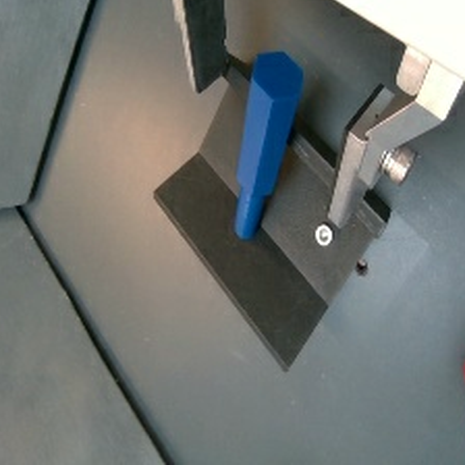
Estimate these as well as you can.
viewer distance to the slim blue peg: 0.128 m
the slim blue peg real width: 0.020 m
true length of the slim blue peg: 0.095 m
